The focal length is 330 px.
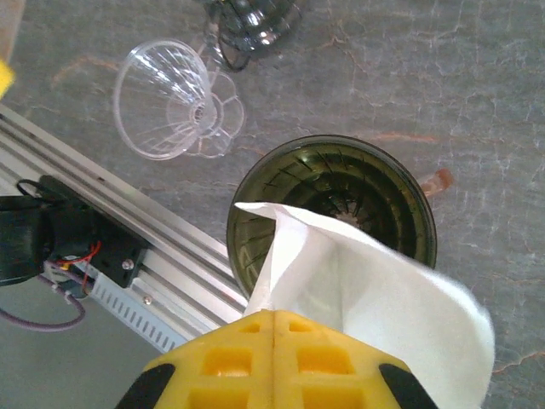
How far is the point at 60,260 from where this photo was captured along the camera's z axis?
383 mm

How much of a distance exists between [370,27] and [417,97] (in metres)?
0.080

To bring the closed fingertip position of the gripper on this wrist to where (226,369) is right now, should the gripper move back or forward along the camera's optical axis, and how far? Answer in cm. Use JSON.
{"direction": "back", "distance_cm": 2.1}

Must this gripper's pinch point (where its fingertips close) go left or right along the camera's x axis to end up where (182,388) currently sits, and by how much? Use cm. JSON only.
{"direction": "left", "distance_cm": 1.6}

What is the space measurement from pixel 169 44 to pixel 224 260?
8.75 inches

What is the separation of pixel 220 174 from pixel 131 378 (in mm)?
298

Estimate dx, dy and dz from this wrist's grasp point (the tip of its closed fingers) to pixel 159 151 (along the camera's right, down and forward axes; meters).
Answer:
(-0.108, -0.082, 0.215)

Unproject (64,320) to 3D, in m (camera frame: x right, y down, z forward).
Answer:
(-0.303, 0.170, 0.471)

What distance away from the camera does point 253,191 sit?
0.184m

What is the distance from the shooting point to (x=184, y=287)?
395mm

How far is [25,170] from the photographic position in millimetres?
484

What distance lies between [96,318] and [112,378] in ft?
0.274

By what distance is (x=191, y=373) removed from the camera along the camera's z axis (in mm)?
60

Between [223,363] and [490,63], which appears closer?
[223,363]

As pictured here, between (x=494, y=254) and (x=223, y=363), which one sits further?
(x=494, y=254)

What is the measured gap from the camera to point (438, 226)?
297 millimetres

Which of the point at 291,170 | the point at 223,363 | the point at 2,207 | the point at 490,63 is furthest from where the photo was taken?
the point at 2,207

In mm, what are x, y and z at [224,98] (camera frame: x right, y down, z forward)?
(-55, -111, 358)

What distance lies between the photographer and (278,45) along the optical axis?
1.114ft

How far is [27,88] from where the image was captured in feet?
1.555

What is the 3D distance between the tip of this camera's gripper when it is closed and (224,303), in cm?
30.0

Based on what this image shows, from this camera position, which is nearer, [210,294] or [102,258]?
[210,294]

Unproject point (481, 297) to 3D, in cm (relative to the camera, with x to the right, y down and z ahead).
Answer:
(17.9, 8.4, 28.8)

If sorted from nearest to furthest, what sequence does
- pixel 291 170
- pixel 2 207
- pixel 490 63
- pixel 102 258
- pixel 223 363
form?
pixel 223 363 < pixel 291 170 < pixel 490 63 < pixel 2 207 < pixel 102 258

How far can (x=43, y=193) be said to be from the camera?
439 millimetres

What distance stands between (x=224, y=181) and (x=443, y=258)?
23.2 cm

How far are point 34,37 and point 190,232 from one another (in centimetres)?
36.6
